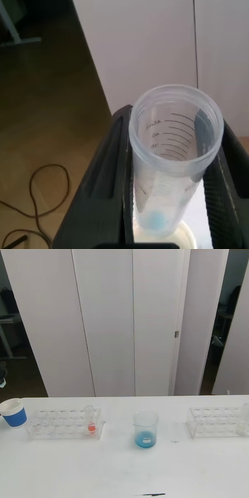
The distance from the camera to the surface at (87, 60) is 7.7 feet.
The surface at (58, 58) appears at a camera distance of 8.2 feet.
The surface at (41, 53) lies at roughly 8.6 feet from the camera.
